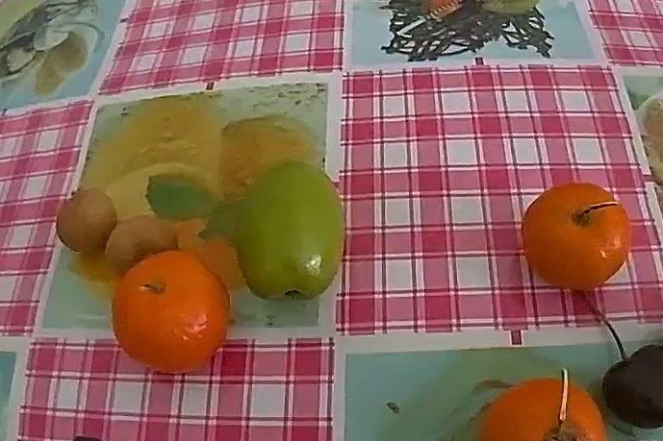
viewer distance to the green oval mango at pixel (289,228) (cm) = 18.5
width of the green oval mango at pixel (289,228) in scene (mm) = 36
